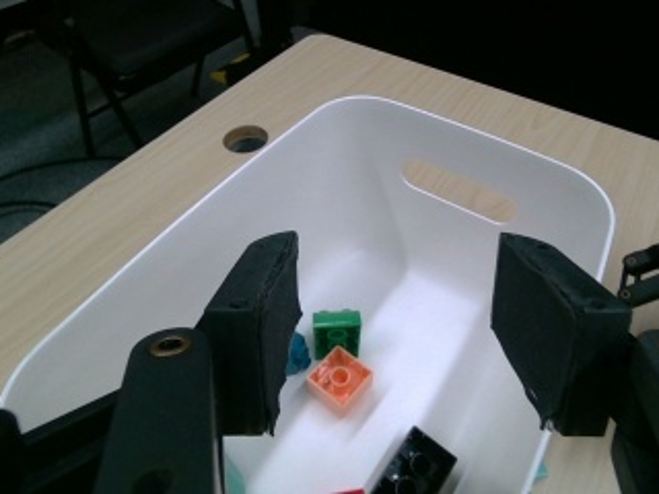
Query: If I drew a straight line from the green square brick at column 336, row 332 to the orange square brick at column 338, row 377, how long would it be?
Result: 3.0 cm
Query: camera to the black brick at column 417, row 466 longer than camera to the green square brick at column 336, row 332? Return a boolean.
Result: False
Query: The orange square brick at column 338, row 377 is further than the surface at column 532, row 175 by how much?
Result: 4.6 cm
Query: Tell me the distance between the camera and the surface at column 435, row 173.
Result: 45.4 cm
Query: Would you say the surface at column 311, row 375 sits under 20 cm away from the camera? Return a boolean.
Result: False
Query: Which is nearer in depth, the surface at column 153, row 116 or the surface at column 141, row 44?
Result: The surface at column 141, row 44
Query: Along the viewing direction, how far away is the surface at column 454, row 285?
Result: 35.1 cm
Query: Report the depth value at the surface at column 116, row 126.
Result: 160.4 cm
